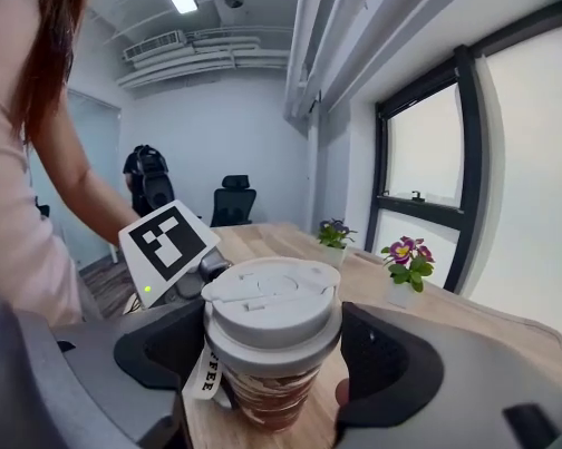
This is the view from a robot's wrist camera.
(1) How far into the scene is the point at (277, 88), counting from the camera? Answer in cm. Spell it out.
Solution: two hundred fourteen centimetres
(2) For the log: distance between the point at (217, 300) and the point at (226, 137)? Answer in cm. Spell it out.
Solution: two hundred sixty-eight centimetres
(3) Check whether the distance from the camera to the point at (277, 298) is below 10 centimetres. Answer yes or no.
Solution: yes
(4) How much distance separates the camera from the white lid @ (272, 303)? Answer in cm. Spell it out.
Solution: seven centimetres
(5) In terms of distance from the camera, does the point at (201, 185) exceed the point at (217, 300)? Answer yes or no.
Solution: yes
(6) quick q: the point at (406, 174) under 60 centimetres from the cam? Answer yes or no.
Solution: no
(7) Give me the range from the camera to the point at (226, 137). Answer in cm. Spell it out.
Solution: two hundred twenty-seven centimetres
